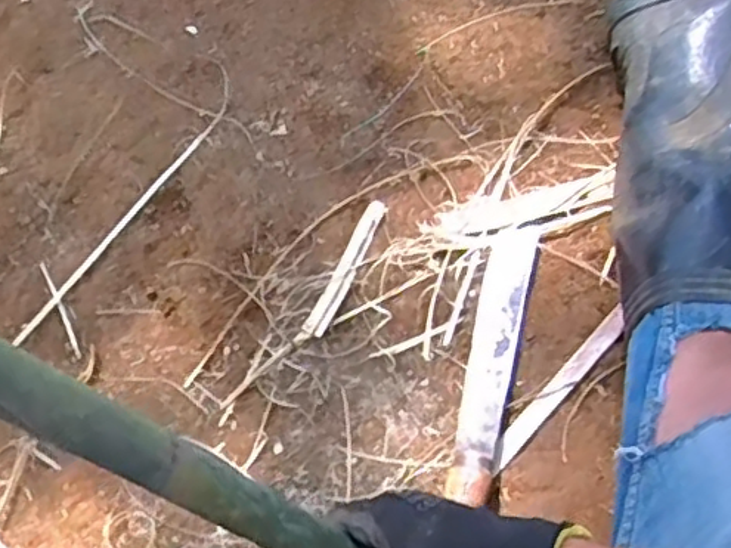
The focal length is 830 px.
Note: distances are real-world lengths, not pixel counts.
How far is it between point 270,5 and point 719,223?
52.6 centimetres

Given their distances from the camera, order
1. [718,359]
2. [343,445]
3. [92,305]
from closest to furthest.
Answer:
[718,359] < [343,445] < [92,305]

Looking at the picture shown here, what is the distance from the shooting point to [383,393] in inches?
28.48

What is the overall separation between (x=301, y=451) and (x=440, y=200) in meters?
0.263

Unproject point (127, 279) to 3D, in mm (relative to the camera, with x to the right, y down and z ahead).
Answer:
(-226, 6, 795)

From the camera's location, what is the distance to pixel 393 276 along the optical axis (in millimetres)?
752

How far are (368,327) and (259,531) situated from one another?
0.978 feet

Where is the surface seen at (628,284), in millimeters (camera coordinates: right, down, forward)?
(215, 8, 675)

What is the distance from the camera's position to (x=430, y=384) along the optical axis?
71.9cm

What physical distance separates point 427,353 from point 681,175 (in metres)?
0.259

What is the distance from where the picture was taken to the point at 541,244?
758mm

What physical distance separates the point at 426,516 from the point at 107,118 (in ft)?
1.818

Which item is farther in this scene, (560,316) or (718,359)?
(560,316)

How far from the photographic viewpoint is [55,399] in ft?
1.249

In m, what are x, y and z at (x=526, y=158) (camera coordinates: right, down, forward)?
(0.155, -0.111, 0.795)

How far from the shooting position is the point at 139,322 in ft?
2.559

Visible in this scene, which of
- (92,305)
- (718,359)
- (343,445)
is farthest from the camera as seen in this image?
(92,305)

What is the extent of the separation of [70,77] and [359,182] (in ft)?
1.101

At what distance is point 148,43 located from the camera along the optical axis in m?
0.882

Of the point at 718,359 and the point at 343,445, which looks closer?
the point at 718,359

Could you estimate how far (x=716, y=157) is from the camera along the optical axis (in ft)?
2.205

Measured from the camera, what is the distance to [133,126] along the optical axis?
848 millimetres
